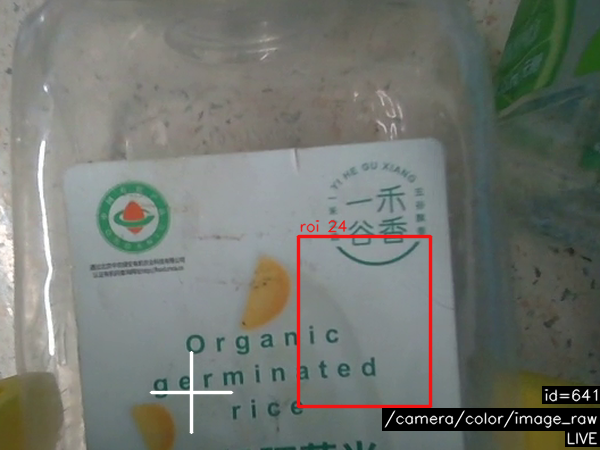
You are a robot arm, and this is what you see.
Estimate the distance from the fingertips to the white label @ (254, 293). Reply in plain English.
From the end effector fingertips to the white label @ (254, 293) it is 1.3in.
